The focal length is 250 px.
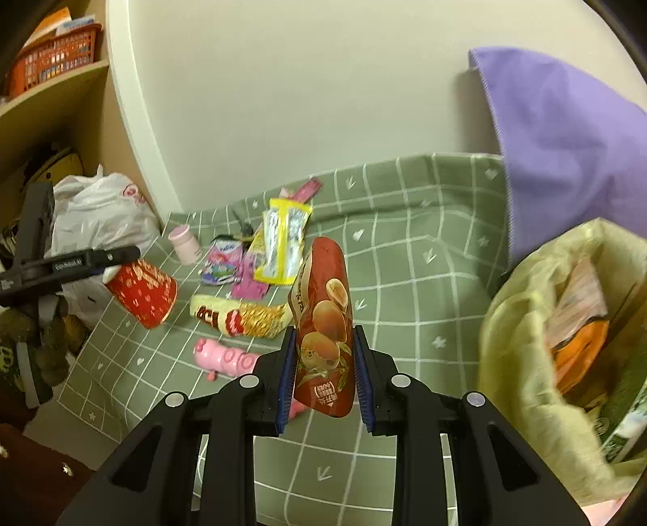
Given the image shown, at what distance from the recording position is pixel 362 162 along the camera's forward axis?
1.118 feet

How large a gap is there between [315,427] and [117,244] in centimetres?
44.0

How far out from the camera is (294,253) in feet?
1.127

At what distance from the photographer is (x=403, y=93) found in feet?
0.840

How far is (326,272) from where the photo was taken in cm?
11.4

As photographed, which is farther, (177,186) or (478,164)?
(177,186)

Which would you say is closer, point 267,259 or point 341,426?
point 341,426

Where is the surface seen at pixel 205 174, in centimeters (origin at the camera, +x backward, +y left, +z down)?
(-42.7, 23.2, -19.3)

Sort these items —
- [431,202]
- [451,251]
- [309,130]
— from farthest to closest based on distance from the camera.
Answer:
[309,130]
[431,202]
[451,251]

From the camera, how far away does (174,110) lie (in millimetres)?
339

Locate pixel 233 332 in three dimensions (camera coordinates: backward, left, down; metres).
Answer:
(-0.280, 0.107, 0.072)

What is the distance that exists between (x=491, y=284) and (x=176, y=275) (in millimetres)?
526

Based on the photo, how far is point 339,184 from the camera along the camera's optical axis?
1.083 ft

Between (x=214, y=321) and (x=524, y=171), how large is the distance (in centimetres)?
39.8

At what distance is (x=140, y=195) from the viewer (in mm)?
404

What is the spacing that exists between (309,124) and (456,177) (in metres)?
0.219

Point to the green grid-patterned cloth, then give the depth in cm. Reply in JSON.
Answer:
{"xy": [404, 259], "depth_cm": 28.1}

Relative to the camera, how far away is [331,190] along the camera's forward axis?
1.112 feet
